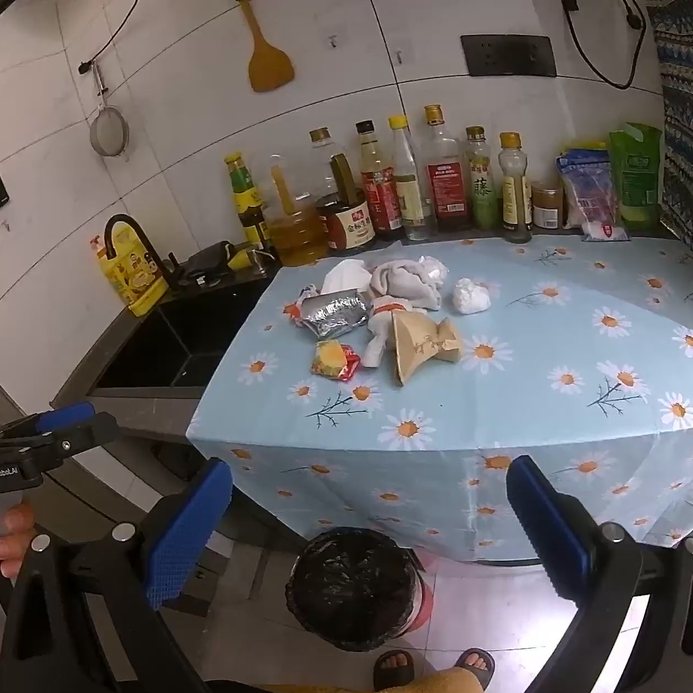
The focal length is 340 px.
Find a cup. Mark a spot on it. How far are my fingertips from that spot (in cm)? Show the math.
Where the fingertips would meet: pixel (369, 462), depth ≈ 12.9 cm
Cup: pixel (422, 344), depth ≈ 33.9 cm
Forward = object depth − fingertip depth = 33.9 − 12.9 = 21.0 cm
Right of the fingertips ≈ 5.5 cm
Down from the fingertips ≈ -6.0 cm
Total distance = √(forward² + right² + down²) = √(21.0² + 5.5² + (-6.0)²) = 22.5 cm
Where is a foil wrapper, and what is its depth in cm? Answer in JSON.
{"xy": [334, 316], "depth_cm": 43.2}
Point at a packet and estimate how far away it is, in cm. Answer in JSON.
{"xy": [334, 361], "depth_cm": 40.3}
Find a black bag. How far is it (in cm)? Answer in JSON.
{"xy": [353, 587], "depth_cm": 63.9}
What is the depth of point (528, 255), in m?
0.498
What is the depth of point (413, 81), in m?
0.451
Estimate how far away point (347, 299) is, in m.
0.430
